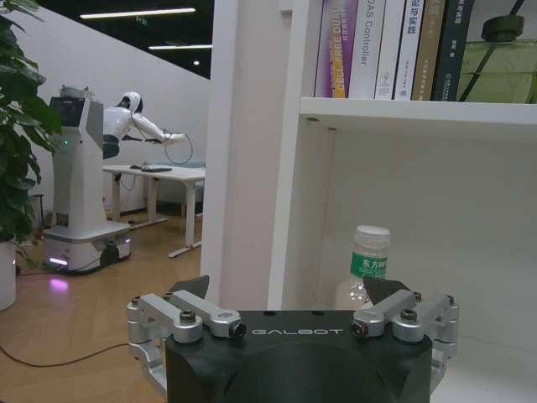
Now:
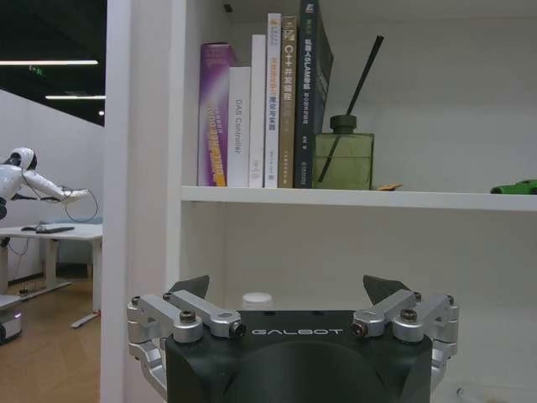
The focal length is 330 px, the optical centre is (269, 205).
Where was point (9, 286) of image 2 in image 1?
[120, 216]
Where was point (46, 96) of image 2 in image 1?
[149, 47]
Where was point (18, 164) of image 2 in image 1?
[128, 107]
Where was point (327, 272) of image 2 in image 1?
[445, 219]
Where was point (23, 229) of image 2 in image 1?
[131, 167]
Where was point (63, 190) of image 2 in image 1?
[164, 132]
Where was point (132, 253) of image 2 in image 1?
[232, 183]
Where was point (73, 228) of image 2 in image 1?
[171, 169]
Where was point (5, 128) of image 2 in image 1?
[117, 75]
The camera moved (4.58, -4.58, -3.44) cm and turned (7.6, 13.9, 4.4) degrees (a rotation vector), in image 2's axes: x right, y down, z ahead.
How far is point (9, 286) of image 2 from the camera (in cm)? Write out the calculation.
Match in image 1: (120, 216)
Lens distortion: small
Corrected for the turn = (120, 216) rotated by (-7.6, -13.9, -4.4) degrees = (9, 283)
Parallax in y = 283 − 286 = -3 px, too small to triangulate
Depth ≈ 339.4 cm
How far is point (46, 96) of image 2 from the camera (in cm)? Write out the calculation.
Match in image 1: (149, 47)
Lens distortion: small
Corrected for the turn = (149, 47) rotated by (-7.6, -13.9, -4.4) degrees = (46, 95)
Parallax in y = 95 − 96 = -1 px, too small to triangulate
Depth ≈ 553.9 cm
